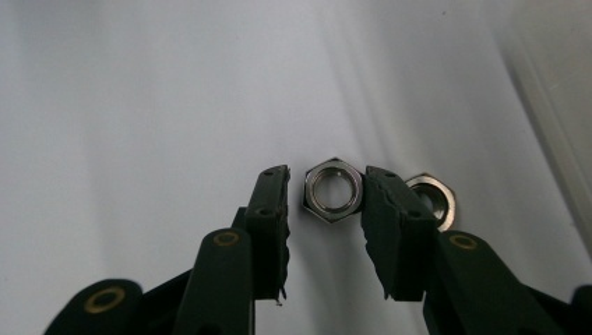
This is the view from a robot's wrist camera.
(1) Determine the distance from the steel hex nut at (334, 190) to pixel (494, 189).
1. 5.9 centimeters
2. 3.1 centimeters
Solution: 1.
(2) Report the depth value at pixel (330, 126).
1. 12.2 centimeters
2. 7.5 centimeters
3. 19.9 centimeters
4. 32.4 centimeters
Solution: 1.
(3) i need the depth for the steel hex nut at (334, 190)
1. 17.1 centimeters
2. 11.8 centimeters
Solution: 2.
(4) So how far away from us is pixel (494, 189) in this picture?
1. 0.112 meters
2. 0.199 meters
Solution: 1.
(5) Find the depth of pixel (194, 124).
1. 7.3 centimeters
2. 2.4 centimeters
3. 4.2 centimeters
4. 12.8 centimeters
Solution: 4.
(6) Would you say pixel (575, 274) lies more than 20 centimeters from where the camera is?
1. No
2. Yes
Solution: 1.
